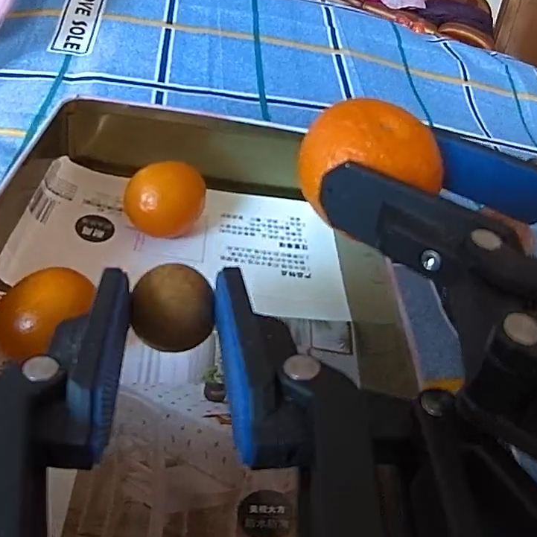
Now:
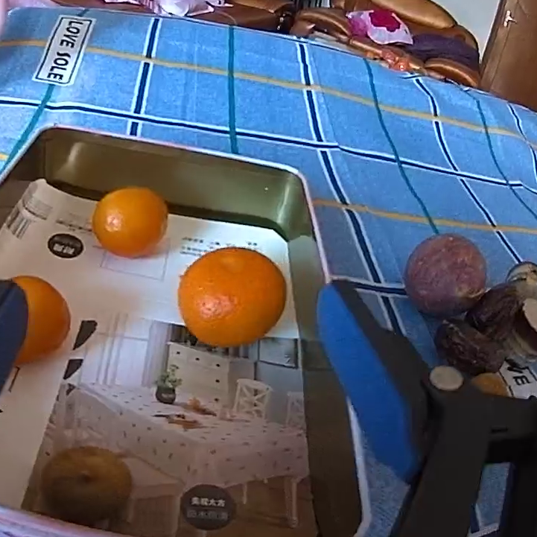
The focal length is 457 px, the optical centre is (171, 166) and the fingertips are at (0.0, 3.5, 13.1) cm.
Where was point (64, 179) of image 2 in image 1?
[90, 154]
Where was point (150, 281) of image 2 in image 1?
[189, 264]
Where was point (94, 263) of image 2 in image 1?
[127, 246]
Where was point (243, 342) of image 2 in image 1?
[294, 328]
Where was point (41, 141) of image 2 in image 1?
[63, 114]
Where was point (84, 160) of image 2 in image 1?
[111, 133]
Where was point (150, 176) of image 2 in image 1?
[181, 148]
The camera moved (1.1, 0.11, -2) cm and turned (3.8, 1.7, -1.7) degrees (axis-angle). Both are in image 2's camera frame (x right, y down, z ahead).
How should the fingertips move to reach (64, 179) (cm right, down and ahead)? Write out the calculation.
In image 1: (90, 154)
Lens distortion: too large to triangulate
Estimated depth ≈ 26.8 cm
Right of the camera = (x − centre x) × depth ÷ focal length = (64 − 171) × 26.8 ÷ 457 = -6.3 cm
Down from the camera = (y − centre y) × depth ÷ focal length = (179 − 166) × 26.8 ÷ 457 = 0.8 cm
From the fingertips = (right, down, depth) − fingertips = (-6.3, 0.8, 26.8) − (0.0, 3.5, 13.1) = (-6.3, -2.7, 13.7) cm
Is that point where the fingertips would close? no
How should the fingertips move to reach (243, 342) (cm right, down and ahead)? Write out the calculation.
In image 1: (294, 328)
Lens distortion: too large to triangulate
Estimated depth ≈ 17.5 cm
Right of the camera ≈ 3.0 cm
Down from the camera ≈ 7.2 cm
From the fingertips = (right, down, depth) − fingertips = (3.0, 7.2, 17.5) − (0.0, 3.5, 13.1) = (3.0, 3.7, 4.4) cm
Is that point where the fingertips would close? no
